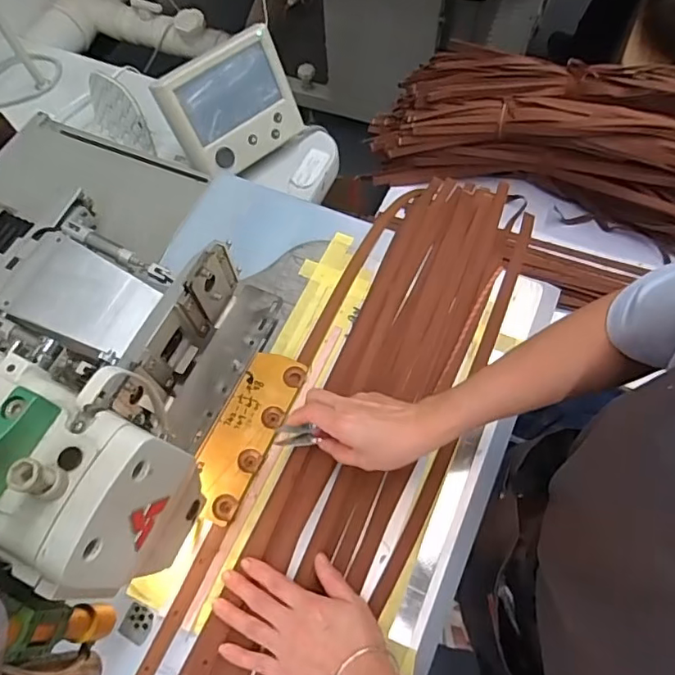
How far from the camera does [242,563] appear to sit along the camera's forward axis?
1.680 feet

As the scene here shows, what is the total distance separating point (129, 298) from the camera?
0.56 metres

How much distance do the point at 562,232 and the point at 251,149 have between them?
0.65 meters

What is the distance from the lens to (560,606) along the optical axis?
33.2 cm

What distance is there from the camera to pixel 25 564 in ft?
1.00

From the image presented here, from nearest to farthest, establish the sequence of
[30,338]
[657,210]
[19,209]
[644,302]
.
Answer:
1. [644,302]
2. [30,338]
3. [19,209]
4. [657,210]

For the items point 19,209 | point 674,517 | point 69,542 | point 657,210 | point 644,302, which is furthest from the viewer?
point 657,210

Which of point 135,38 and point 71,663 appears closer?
point 71,663

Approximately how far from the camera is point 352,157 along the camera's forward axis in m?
1.97

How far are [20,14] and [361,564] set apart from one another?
212.8 centimetres

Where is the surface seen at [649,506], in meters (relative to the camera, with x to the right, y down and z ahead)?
(0.157, 0.085, 0.269)

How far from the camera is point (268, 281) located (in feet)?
2.16

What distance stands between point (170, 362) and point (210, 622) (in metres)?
0.26

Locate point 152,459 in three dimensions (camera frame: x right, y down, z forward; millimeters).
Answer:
(-117, 77, 339)

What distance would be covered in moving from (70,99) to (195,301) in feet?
2.41

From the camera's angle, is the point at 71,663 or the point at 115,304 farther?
the point at 115,304

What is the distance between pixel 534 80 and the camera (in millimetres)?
1073

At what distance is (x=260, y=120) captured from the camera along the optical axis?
2.776 ft

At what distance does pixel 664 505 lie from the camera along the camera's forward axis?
0.26m

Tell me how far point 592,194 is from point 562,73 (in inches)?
9.98

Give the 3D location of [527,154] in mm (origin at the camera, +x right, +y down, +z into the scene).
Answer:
(376, -361, 1055)

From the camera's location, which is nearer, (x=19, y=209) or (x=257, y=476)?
(x=257, y=476)

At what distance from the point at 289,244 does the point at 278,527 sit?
357mm
